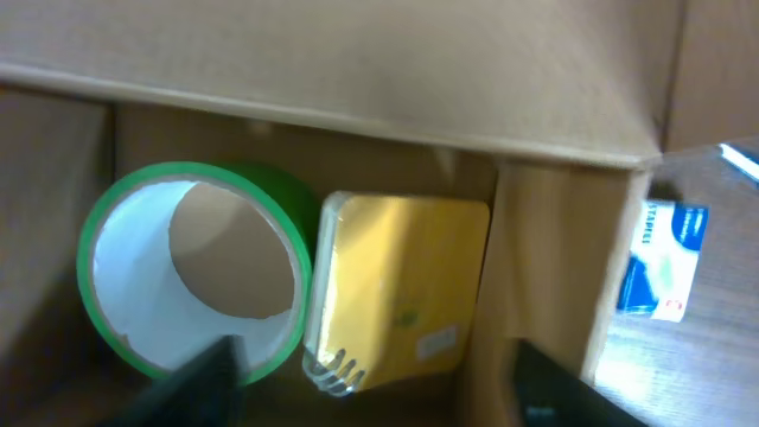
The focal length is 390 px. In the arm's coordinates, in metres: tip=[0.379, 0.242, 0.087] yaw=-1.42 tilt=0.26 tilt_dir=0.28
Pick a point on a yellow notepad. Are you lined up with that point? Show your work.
Yellow notepad: pixel (401, 243)
Going straight down, the gripper lands at: (381, 281)
Gap right in the image ≈ 0.008 m
Gap up in the image ≈ 0.012 m
Image right, in the arm's axes = (cos(yaw), sin(yaw)) = (cos(-1.42), sin(-1.42)) = (0.150, -0.989)
Image up, in the arm's axes = (-sin(yaw), cos(yaw)) = (0.989, 0.150)
Move = gap right × image right + gap up × image up = 0.008 × (0.150, -0.989) + 0.012 × (0.989, 0.150) = (0.013, -0.006) m
Target = tip + move = (0.379, 0.242) + (0.013, -0.006) = (0.392, 0.236) m
Length of the move = √(0.013² + (-0.006)²) = 0.014 m
Lined up (within 0.02 m)? 0.014 < 0.02, so yes
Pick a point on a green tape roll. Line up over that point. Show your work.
Green tape roll: pixel (157, 324)
Going straight down, the gripper lands at: (381, 281)
Gap right in the image ≈ -0.098 m
Gap up in the image ≈ -0.028 m
Image right, in the arm's axes = (cos(yaw), sin(yaw)) = (cos(-1.42), sin(-1.42)) = (0.150, -0.989)
Image up, in the arm's axes = (-sin(yaw), cos(yaw)) = (0.989, 0.150)
Move = gap right × image right + gap up × image up = -0.098 × (0.150, -0.989) + (-0.028) × (0.989, 0.150) = (-0.042, 0.093) m
Target = tip + move = (0.379, 0.242) + (-0.042, 0.093) = (0.337, 0.335) m
Length of the move = √((-0.042)² + 0.093²) = 0.102 m
Lined up already (within 0.02 m)? 0.102 ≥ 0.02, so no
